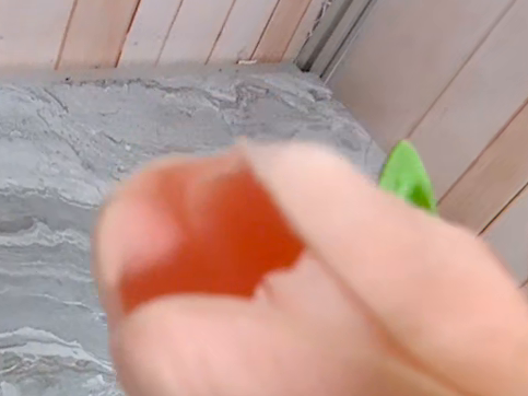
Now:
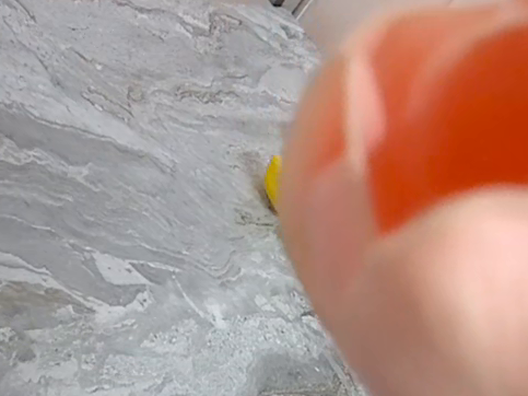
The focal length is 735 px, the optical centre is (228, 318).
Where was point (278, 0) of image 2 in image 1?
[305, 65]
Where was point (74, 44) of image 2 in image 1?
[105, 128]
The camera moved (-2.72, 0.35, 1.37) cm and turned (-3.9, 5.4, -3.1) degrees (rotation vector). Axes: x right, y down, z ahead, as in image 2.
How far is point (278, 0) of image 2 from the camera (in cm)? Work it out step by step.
Match in image 1: (305, 65)
Lens distortion: small, but non-square pixels can throw off triangulation
Estimated depth ≈ 77.2 cm
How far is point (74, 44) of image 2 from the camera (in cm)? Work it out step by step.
Match in image 1: (105, 128)
Lens distortion: small, but non-square pixels can throw off triangulation
Estimated depth ≈ 51.4 cm
